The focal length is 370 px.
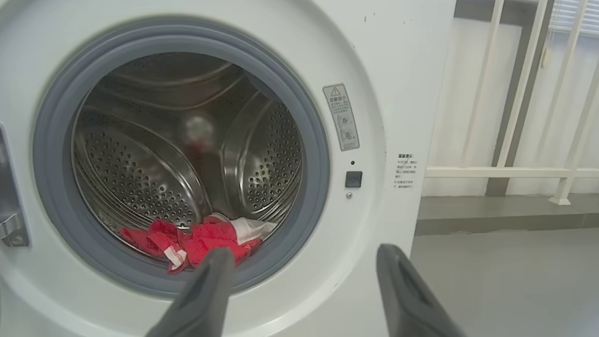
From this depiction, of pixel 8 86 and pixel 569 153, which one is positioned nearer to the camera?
pixel 8 86

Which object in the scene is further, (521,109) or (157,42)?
(521,109)

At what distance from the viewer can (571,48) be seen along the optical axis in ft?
5.308

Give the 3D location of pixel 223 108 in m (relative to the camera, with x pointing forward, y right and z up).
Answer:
(0.774, -0.151, 0.119)

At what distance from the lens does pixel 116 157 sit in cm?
77.4

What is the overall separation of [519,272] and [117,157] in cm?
127.8

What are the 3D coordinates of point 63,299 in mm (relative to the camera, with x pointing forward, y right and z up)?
(444, -295, -163)

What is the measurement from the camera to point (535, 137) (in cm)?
177.9

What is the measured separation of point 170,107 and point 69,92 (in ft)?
1.204

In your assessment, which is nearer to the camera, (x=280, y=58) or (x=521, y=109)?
(x=280, y=58)

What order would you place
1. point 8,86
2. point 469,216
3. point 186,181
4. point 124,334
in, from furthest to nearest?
point 469,216 → point 186,181 → point 124,334 → point 8,86

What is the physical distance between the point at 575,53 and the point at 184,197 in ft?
5.865

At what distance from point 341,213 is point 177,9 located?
30.2 cm

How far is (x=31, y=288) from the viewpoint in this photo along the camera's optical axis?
428 mm

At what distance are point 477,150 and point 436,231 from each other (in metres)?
0.509

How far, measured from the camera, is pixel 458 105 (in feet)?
5.371

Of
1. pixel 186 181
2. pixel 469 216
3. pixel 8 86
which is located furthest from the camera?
pixel 469 216

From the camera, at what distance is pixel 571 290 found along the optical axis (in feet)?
3.664

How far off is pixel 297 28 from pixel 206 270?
0.380 meters

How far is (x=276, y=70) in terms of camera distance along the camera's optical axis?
0.434m

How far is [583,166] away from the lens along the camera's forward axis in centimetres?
177.8

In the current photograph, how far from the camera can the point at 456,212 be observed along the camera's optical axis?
1585mm

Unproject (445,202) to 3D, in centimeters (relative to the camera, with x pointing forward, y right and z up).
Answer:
(169.9, 67.6, -16.0)
